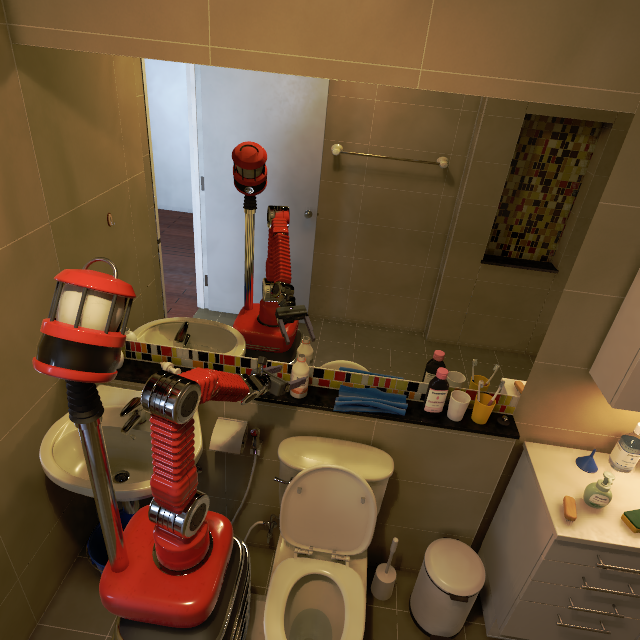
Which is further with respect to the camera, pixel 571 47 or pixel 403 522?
pixel 403 522

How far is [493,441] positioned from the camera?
1807mm

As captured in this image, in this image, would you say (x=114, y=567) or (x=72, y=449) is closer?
(x=114, y=567)

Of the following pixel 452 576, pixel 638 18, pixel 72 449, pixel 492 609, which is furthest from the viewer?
pixel 492 609

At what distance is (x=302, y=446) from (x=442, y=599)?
854mm

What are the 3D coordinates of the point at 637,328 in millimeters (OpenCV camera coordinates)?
(998, 27, 1480)

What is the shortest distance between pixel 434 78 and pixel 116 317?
105.4cm

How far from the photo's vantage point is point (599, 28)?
3.985 ft

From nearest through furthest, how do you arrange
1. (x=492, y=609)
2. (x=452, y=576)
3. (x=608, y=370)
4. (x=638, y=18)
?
(x=638, y=18) < (x=608, y=370) < (x=452, y=576) < (x=492, y=609)

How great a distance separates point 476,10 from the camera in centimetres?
122.5

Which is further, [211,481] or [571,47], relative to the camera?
[211,481]

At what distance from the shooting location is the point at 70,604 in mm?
2024

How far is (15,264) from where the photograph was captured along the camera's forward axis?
5.033 ft

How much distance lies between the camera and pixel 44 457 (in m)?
1.62

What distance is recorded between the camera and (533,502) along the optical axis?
1797 millimetres

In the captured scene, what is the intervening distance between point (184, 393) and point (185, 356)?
868 millimetres

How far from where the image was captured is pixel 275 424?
189.2cm

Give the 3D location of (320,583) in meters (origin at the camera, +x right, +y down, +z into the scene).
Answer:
(0.002, 1.055, 1.885)

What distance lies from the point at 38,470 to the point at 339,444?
45.84 inches

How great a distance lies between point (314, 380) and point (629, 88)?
4.502 ft

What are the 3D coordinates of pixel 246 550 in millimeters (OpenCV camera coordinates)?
(-263, 826, 1687)

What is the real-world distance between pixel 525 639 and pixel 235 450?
1.52 meters

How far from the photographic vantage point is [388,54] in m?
1.30
